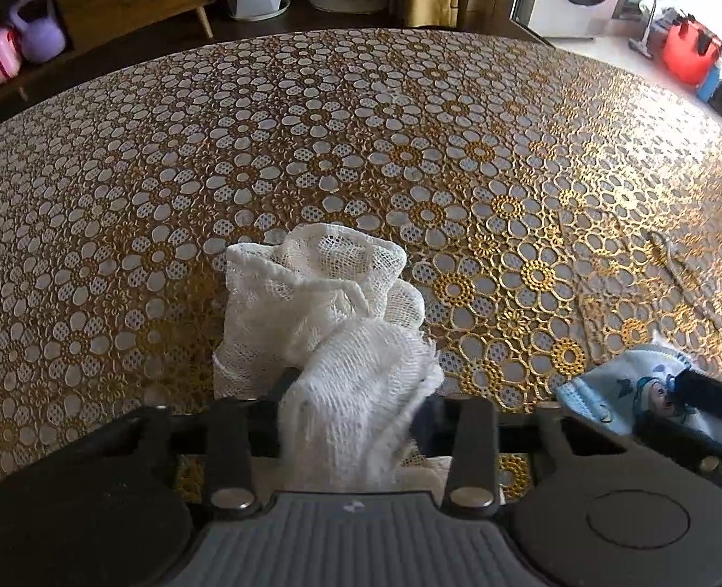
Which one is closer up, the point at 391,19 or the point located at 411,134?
the point located at 411,134
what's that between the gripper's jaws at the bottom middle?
a crumpled white mesh-like cloth
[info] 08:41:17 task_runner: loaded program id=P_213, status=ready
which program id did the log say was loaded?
the log says the loaded program id was P_213.
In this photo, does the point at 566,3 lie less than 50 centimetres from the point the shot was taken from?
nope
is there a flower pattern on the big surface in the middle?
yes, there is
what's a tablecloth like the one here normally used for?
covering and protecting a table
